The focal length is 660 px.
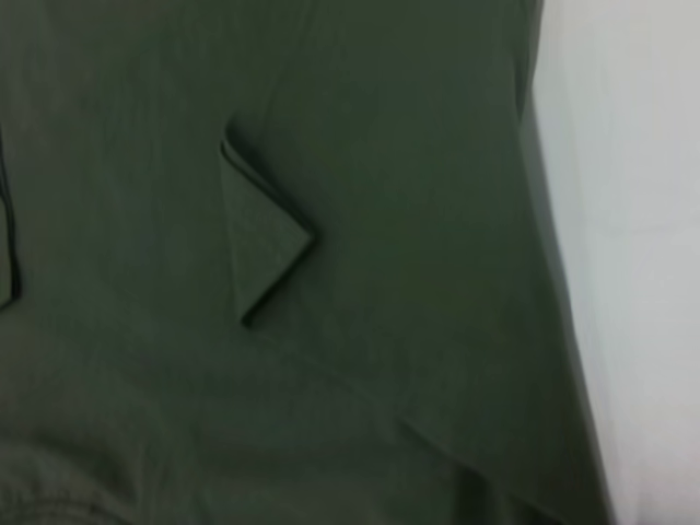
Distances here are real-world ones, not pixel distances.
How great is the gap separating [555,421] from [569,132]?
0.313ft

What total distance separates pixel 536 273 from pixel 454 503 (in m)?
0.08

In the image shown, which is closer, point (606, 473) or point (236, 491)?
point (606, 473)

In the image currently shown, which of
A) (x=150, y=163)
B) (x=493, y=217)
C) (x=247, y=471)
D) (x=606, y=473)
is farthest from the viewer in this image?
(x=150, y=163)

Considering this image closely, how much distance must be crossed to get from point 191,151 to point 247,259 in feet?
0.24

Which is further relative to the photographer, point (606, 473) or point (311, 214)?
point (311, 214)

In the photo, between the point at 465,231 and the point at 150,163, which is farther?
the point at 150,163

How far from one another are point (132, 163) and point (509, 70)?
0.21 metres

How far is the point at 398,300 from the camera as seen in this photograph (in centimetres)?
24.9

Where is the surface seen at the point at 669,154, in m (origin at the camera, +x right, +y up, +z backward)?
(0.097, 0.034, -0.206)

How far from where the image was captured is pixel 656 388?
0.647 ft

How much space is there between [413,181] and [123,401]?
18.1cm

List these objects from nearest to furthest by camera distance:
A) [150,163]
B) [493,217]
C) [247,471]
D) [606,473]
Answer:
[606,473]
[493,217]
[247,471]
[150,163]

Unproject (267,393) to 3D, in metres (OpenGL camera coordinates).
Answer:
(-0.037, -0.054, -0.276)

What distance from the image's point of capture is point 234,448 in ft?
0.92

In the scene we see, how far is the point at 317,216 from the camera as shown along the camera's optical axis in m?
0.28

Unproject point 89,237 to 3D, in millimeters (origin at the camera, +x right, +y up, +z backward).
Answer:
(-145, 14, -361)

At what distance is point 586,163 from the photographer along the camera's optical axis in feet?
0.72

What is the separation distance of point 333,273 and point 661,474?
13.5cm

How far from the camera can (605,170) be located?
8.50 inches

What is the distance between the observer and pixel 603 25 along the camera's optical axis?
224 mm

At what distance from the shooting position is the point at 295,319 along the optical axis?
0.27m

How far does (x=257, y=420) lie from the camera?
10.89 inches
